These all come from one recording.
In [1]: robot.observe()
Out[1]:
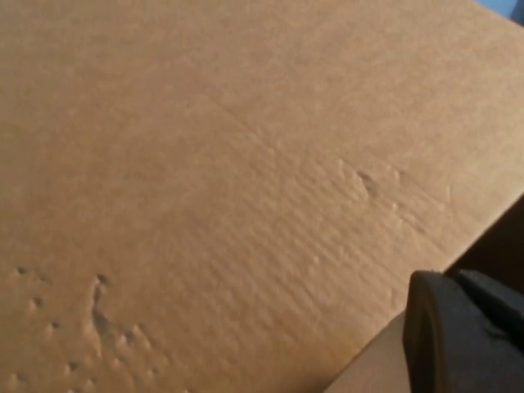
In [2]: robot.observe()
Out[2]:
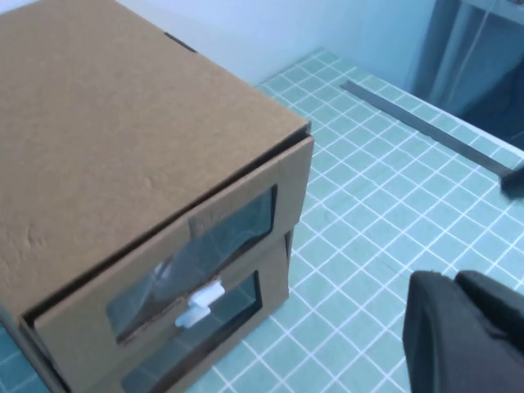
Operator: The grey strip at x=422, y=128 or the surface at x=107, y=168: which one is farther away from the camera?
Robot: grey strip at x=422, y=128
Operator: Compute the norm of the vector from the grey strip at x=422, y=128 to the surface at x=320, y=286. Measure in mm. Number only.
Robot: 387
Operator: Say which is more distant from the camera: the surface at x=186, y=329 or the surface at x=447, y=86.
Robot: surface at x=447, y=86
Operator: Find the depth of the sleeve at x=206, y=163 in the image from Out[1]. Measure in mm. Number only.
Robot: 173
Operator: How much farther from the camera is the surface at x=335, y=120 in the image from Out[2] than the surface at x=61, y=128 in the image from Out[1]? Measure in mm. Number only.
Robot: 720
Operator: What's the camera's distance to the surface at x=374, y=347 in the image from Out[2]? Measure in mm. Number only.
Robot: 610
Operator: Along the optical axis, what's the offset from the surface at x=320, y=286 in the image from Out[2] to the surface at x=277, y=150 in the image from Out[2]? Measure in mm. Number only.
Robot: -257
